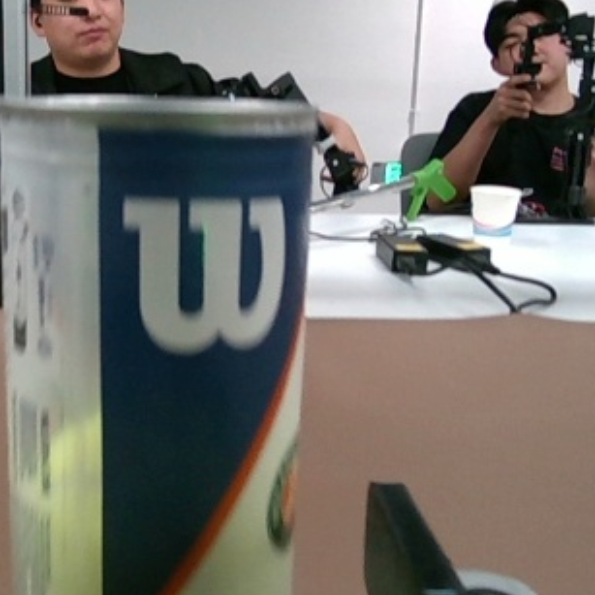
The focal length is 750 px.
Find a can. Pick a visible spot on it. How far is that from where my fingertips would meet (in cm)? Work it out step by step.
Where the fingertips would meet: pixel (146, 526), depth ≈ 16.4 cm
Can: pixel (156, 214), depth ≈ 14.6 cm
Ahead = object depth - fingertip depth = 14.6 - 16.4 = -1.8 cm
Right of the fingertips ≈ 0.3 cm
Down from the fingertips ≈ -6.8 cm
Total distance = √(ahead² + right² + down²) = √((-1.8)² + 0.3² + (-6.8)²) = 7.0 cm
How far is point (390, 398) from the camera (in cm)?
53.4
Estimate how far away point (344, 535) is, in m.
0.367
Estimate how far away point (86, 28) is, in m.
1.468
